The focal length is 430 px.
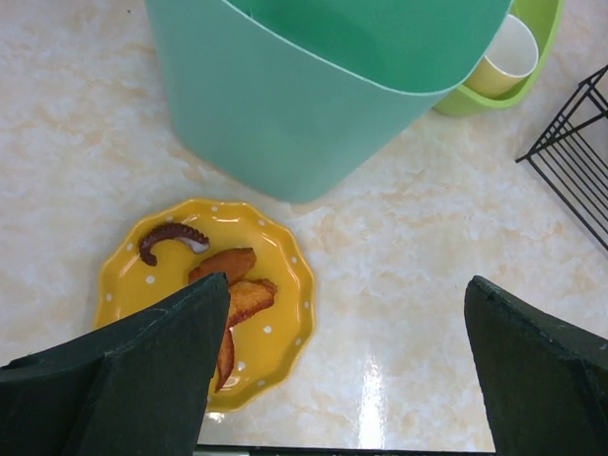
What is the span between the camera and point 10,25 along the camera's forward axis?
434mm

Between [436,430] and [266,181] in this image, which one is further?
[436,430]

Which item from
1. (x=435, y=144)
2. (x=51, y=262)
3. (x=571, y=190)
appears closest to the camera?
(x=51, y=262)

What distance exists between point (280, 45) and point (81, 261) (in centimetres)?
29.9

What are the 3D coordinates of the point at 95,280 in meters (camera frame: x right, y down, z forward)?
(-0.188, 0.048, 0.402)

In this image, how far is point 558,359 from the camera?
7.7cm

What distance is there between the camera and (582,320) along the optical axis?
0.52m

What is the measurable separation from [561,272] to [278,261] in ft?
1.21

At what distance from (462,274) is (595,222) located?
234 millimetres

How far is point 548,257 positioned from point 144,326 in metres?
0.55

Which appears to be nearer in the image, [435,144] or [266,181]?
[266,181]

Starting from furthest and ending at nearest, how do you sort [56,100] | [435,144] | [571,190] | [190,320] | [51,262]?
1. [571,190]
2. [435,144]
3. [56,100]
4. [51,262]
5. [190,320]

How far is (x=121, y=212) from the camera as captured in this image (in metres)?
0.42

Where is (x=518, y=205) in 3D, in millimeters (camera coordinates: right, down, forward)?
(280, -29, 531)

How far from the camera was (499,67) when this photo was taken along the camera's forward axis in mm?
464

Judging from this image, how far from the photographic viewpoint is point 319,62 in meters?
0.20

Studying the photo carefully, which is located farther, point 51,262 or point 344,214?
point 344,214

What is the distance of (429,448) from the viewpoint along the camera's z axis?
0.43 m

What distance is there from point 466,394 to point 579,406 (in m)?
0.44

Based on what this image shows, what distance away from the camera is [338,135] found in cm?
27.5

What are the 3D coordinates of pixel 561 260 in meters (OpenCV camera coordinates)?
(0.337, 0.042, 0.528)

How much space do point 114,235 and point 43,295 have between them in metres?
0.08

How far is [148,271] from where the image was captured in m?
0.40
